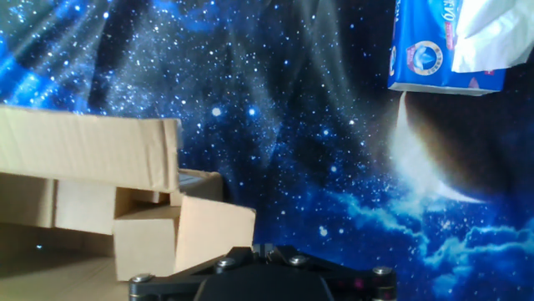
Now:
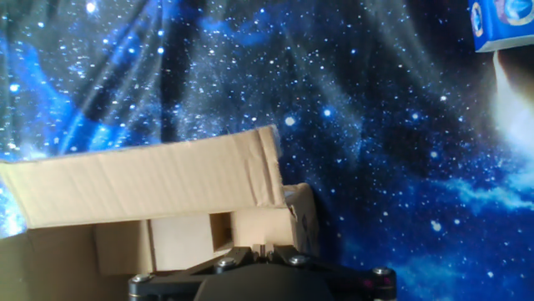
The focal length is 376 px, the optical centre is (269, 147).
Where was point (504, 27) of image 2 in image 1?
[410, 73]
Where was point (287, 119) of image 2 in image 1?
[214, 110]
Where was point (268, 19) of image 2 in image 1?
[216, 12]
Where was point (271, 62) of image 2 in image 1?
[211, 52]
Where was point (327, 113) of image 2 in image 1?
[251, 112]
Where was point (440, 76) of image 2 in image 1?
[353, 102]
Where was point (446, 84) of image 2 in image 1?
[356, 110]
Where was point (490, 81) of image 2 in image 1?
[392, 116]
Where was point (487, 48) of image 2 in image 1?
[397, 88]
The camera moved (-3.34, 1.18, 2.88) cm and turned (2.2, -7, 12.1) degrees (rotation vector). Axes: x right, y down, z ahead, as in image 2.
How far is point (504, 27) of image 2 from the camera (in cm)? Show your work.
Same point in image 1: (410, 73)
Lens distortion: small
Corrected for the turn = (410, 73) rotated by (-2.2, 7, -12.1) degrees = (445, 50)
Parallax in x = 445 − 504 = -59 px
Pixels from centre = 445 − 269 = 176 px
Depth = (focal length × move right − pixels from centre × move ahead) / parallax = (376 × (-3.34) − 176 × 2.88) / (-59) = (-1255.84 − 506.88) / (-59) = -1762.72 / (-59) = 29.9 cm
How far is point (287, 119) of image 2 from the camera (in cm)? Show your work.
Same point in image 1: (214, 110)
Lens distortion: small
Corrected for the turn = (214, 110) rotated by (-2.2, 7, -12.1) degrees = (255, 132)
Parallax in x = 255 − 287 = -32 px
Pixels from centre = 255 − 269 = -14 px
Depth = (focal length × move right − pixels from centre × move ahead) / parallax = (376 × (-3.34) − (-14) × 2.88) / (-32) = (-1255.84 − (-40.32)) / (-32) = -1215.52 / (-32) = 38.0 cm
